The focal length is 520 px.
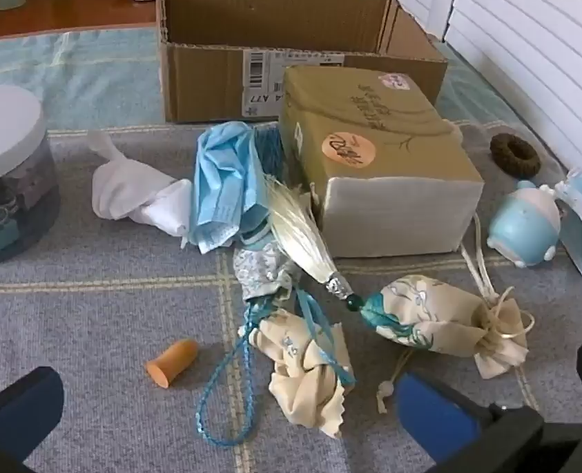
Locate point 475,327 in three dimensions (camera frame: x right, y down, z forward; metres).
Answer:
(0.088, 0.042, 0.230)

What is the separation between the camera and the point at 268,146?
1.186 feet

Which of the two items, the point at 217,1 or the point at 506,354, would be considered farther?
the point at 217,1

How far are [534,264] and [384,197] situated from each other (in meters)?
0.12

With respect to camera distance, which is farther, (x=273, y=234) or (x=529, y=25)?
(x=529, y=25)

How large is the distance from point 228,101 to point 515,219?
22.2 centimetres

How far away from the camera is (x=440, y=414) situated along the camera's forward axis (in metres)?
0.11

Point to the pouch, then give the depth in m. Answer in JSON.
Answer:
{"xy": [431, 326], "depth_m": 0.214}

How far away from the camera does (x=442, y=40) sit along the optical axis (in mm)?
641

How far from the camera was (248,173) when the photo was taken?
29.0 centimetres

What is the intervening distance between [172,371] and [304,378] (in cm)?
6.2

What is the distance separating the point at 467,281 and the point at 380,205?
79mm

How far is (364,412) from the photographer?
233mm

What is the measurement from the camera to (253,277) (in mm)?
253

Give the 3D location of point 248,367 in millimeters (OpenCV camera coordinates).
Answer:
(-20, 63, 243)

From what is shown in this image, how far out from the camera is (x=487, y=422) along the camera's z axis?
0.10 metres

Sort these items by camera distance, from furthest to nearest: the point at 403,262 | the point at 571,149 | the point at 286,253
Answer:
the point at 571,149
the point at 403,262
the point at 286,253

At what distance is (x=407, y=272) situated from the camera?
303 millimetres
